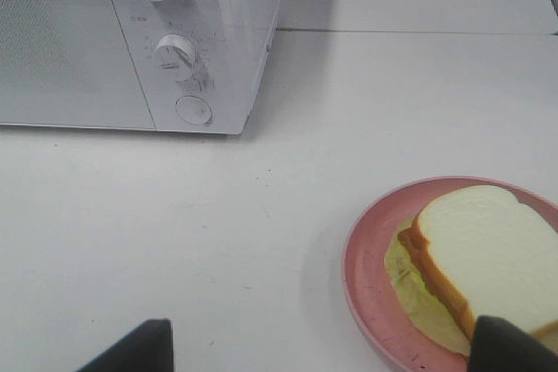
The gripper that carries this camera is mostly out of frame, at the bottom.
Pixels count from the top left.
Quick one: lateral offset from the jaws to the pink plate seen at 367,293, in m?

0.042 meters right, approximately.

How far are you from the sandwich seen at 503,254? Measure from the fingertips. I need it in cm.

About 28.6 centimeters from the sandwich seen at 503,254.

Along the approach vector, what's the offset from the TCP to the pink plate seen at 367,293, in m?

Looks like 0.254 meters.

